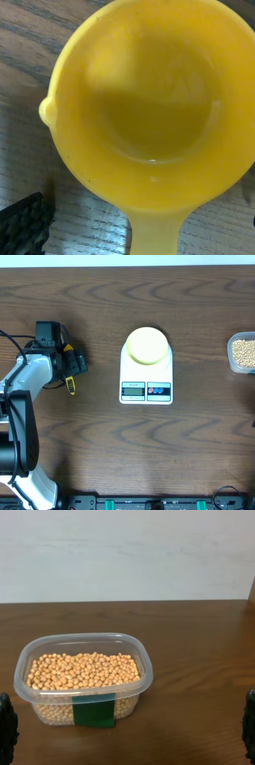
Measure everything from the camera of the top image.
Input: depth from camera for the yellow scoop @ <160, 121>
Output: Approximately 9.4 centimeters.
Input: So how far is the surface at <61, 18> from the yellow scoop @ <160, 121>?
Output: Approximately 5.6 centimeters.
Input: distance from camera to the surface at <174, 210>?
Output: Approximately 7.7 centimeters.
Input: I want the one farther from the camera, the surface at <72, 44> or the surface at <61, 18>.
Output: The surface at <61, 18>.
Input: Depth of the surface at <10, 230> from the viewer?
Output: Approximately 7.7 centimeters.
